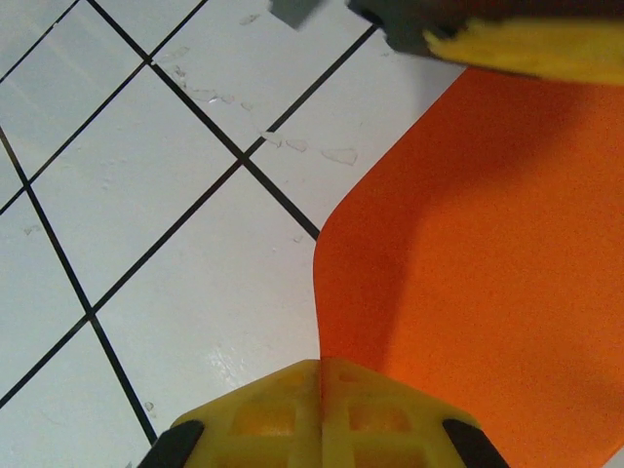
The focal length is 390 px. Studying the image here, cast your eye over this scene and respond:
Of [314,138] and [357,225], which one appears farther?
[314,138]

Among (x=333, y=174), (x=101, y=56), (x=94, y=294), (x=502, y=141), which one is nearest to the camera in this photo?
(x=502, y=141)

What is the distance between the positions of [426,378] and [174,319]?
0.10 meters

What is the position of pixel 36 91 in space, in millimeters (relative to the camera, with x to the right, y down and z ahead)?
(-177, -95, 246)

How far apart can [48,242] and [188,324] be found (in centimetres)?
10.4

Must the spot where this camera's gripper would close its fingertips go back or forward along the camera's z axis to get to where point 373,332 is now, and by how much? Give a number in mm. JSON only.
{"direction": "forward", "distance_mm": 35}

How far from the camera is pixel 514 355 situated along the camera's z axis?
113mm

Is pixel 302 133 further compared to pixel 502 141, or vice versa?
pixel 302 133

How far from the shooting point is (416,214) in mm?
134

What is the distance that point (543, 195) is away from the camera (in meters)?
0.12

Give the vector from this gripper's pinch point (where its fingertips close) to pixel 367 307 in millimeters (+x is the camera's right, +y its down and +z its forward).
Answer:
(17, -11, 39)

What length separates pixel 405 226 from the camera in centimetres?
13.5

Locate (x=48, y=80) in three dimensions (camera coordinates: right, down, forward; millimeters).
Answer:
(-169, -101, 245)

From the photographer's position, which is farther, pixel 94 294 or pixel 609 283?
pixel 94 294

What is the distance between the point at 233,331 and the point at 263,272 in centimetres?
2.5

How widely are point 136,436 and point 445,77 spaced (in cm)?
18.6

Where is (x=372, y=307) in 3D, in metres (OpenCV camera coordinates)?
(0.021, 0.024, 0.131)

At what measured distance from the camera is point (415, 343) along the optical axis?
0.12 m

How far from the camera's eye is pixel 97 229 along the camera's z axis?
0.19 metres

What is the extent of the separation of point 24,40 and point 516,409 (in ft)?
1.18

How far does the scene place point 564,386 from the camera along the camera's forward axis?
0.11m

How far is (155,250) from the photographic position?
0.17m

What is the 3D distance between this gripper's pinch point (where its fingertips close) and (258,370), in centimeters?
5.5

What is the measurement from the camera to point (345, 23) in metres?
0.17

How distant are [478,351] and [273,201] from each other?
94mm

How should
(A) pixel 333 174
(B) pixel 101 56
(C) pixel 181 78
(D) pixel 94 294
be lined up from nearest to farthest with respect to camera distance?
(A) pixel 333 174, (D) pixel 94 294, (C) pixel 181 78, (B) pixel 101 56

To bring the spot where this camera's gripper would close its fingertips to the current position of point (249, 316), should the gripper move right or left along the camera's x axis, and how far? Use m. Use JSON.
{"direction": "left", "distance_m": 0.026}
